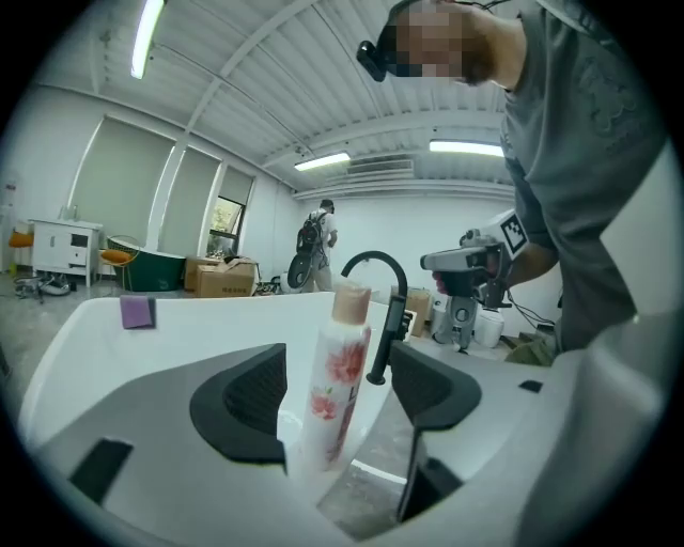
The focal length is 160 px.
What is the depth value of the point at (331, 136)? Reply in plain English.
It's 2.07 m away.
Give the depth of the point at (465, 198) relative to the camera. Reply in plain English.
Maybe 2.54 m.
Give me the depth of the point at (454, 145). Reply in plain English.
Looks like 1.47 m.
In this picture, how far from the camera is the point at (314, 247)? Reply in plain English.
The depth is 1.96 m.
